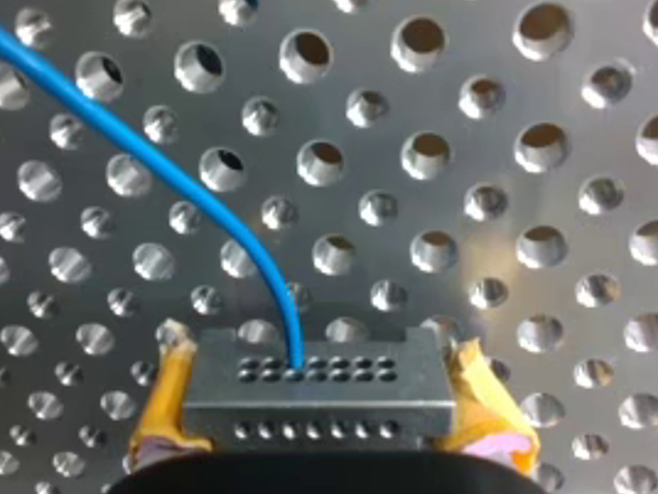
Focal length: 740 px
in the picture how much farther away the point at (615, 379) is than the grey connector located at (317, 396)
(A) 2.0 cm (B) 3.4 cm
B
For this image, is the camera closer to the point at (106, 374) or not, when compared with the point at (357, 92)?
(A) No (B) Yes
A
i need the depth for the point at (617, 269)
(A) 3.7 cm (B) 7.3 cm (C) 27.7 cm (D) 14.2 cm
D
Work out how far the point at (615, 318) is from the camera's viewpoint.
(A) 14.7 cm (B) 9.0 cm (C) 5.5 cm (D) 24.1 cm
A
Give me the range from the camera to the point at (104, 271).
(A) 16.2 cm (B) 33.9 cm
A
